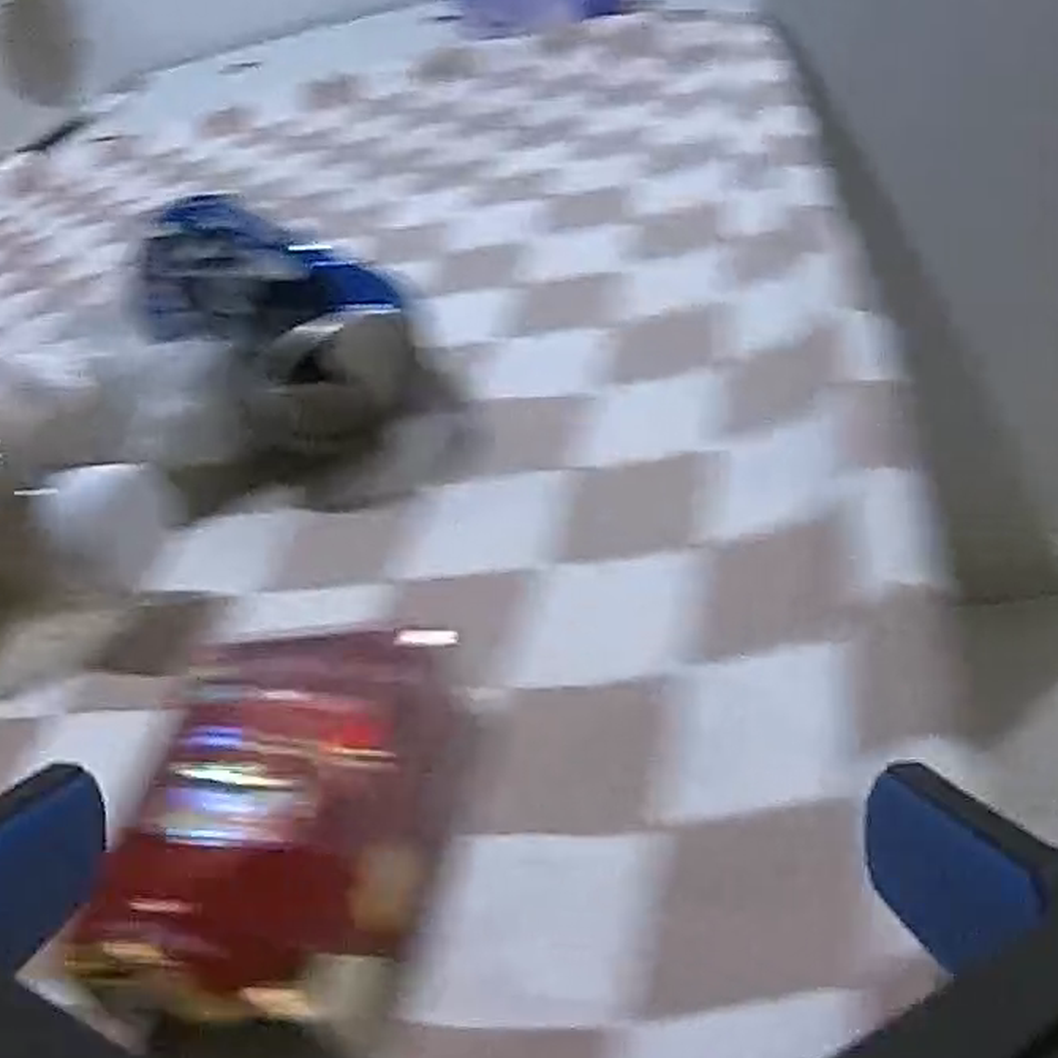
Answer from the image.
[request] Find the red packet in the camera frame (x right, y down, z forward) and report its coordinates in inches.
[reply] [-1.4, 2.2, 7.7]
